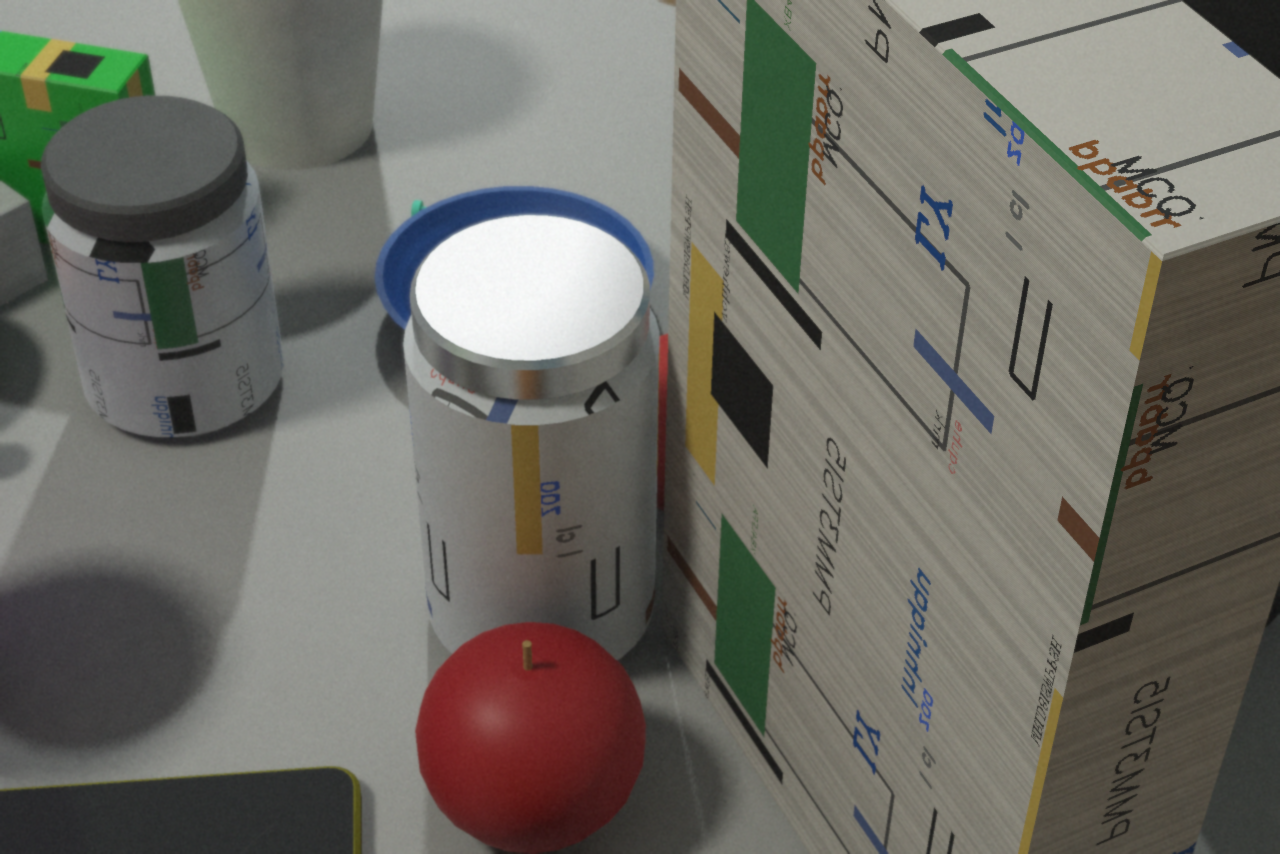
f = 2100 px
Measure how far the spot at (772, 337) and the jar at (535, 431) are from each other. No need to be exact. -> 9 cm
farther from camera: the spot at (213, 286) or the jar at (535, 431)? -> the spot at (213, 286)
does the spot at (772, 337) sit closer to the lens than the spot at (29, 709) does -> yes
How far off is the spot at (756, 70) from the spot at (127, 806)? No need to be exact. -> 30 cm
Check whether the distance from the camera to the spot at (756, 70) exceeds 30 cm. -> yes
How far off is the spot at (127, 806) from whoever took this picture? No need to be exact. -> 63 cm
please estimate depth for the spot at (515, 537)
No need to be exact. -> 62 cm
